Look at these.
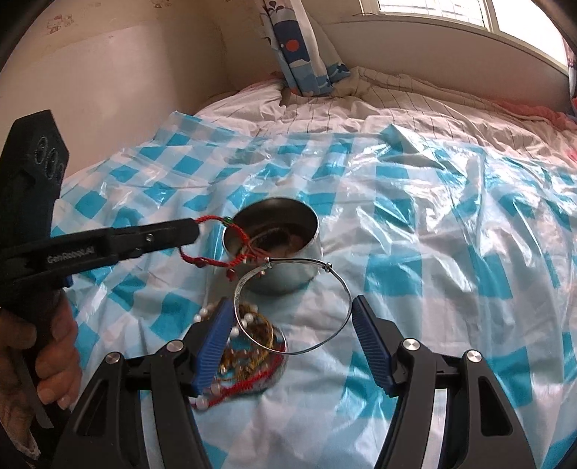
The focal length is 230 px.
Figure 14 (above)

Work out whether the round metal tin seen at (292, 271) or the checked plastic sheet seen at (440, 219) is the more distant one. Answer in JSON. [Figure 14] {"result": "checked plastic sheet"}
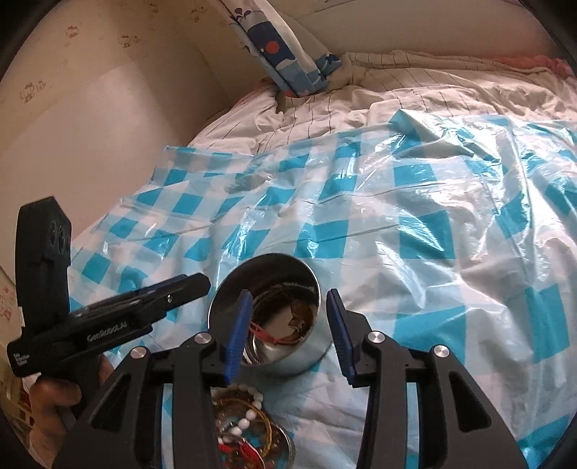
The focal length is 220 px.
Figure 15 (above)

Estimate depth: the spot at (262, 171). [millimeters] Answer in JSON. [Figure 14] {"result_mm": 432}
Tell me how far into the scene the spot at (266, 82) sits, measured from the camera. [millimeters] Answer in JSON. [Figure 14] {"result_mm": 783}
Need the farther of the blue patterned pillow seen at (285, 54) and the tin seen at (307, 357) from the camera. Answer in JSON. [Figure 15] {"result": "blue patterned pillow"}
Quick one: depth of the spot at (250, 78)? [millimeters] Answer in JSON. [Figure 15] {"result_mm": 874}
